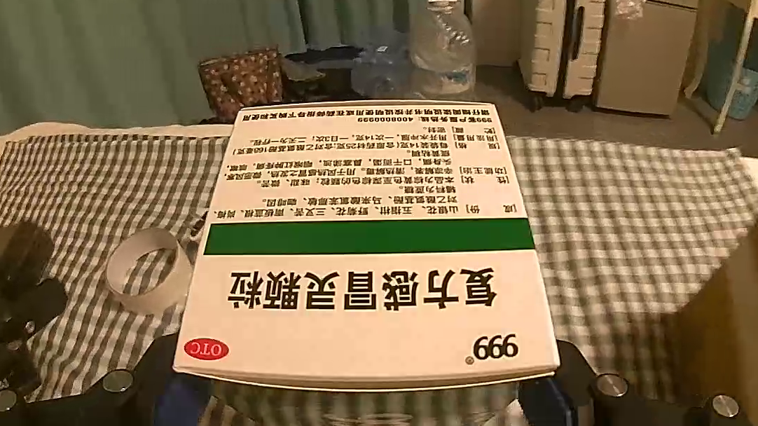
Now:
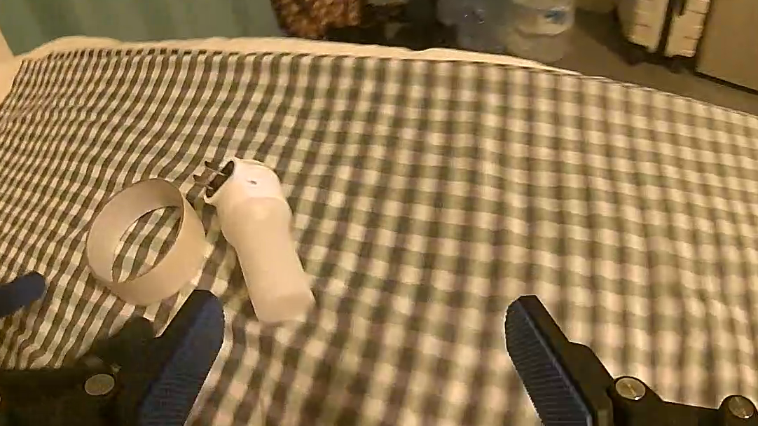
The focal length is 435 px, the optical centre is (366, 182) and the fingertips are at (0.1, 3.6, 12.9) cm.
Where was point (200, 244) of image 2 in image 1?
[187, 271]
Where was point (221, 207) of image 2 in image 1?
[199, 242]
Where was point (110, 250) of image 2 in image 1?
[120, 280]
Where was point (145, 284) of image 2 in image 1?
[150, 298]
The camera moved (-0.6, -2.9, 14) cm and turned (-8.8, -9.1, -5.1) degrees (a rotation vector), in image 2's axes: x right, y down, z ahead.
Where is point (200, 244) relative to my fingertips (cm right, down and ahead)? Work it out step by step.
Same point in image 1: (187, 271)
Lens distortion: too large to triangulate
Depth ≈ 23.5 cm
Right of the camera ≈ -9.5 cm
Down from the camera ≈ 3.6 cm
From the fingertips = (right, down, depth) − fingertips = (-9.5, 3.6, 23.5) − (0.1, 3.6, 12.9) = (-9.6, 0.0, 10.6) cm
Is that point where the fingertips would close? no
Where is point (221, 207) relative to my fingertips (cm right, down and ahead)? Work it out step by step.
Same point in image 1: (199, 242)
Lens distortion: too large to triangulate
Depth ≈ 22.9 cm
Right of the camera ≈ -8.0 cm
Down from the camera ≈ 1.4 cm
From the fingertips = (right, down, depth) − fingertips = (-8.0, 1.4, 22.9) − (0.1, 3.6, 12.9) = (-8.1, -2.2, 10.0) cm
Is that point where the fingertips would close? no
